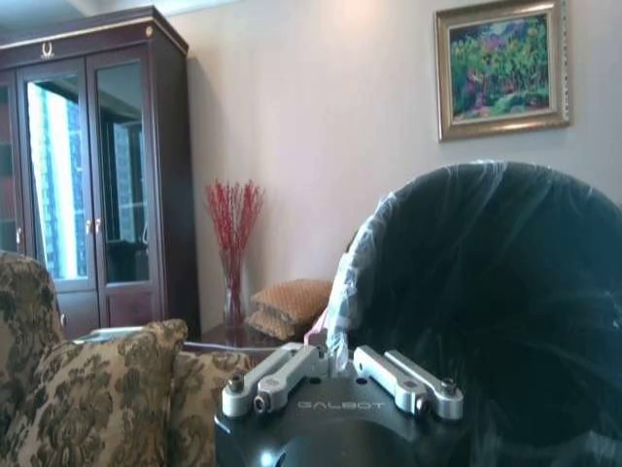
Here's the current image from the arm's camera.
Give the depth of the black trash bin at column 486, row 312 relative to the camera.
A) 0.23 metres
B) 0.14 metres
A) 0.23 metres
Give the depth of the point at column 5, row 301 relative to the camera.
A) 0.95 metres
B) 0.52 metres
A) 0.95 metres
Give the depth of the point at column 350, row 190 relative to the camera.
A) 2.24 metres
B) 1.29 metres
A) 2.24 metres
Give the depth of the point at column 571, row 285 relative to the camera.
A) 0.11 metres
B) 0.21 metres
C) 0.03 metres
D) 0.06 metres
B) 0.21 metres
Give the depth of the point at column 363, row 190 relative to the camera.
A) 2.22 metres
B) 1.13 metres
A) 2.22 metres
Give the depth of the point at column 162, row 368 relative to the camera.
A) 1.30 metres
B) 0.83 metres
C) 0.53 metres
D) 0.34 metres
B) 0.83 metres
